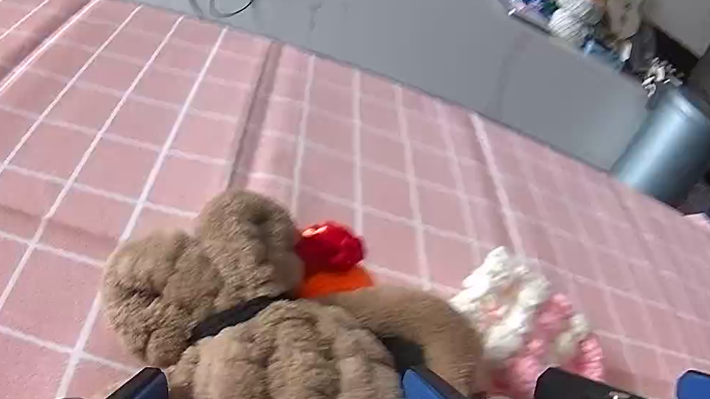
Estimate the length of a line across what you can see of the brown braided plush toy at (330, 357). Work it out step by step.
Real size: about 12.2 cm
Opposite edges: (137, 359), (481, 357)
Size in the image = sqrt((481 - 137)^2 + (359 - 357)^2) = 344 px
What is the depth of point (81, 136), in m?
0.290
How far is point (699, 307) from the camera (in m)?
0.366
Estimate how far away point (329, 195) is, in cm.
31.4
